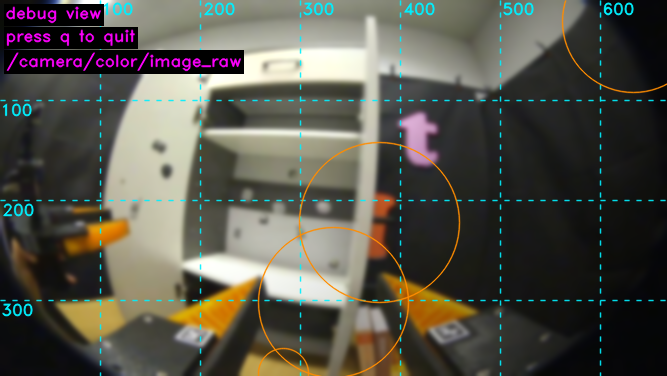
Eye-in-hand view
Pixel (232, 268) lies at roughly 60.7 cm from the camera.
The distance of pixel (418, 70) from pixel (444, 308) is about 191.3 cm.
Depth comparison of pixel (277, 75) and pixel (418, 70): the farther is pixel (418, 70).
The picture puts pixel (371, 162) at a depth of 23.8 cm.
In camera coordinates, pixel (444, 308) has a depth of 9.3 cm.
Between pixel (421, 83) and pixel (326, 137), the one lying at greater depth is pixel (421, 83).
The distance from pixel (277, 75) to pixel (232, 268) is 65.2 cm.
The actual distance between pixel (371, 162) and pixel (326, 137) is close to 32.5 cm.
